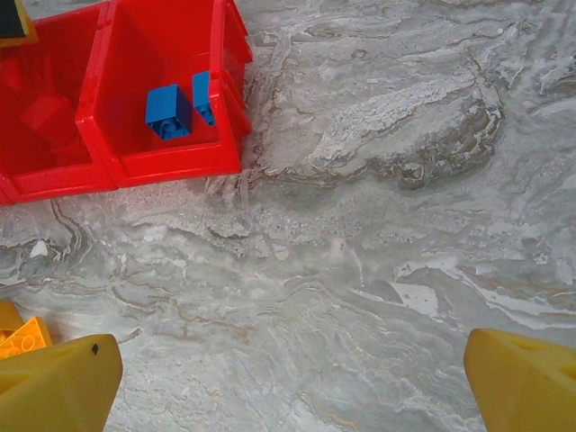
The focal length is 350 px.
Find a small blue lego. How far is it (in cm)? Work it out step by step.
Pixel: (168, 108)
Edges: (168, 86), (168, 139)
Span in pixels = 139 − 86 = 53 px
Actual span ≈ 5.0 cm
Depth = focal length × actual span / span in pixels = 350 × 5.0 / 53 = 33.0 cm
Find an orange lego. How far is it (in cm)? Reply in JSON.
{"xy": [31, 337], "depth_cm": 29.8}
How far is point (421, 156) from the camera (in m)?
0.289
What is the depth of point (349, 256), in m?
0.276
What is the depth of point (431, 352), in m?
0.239
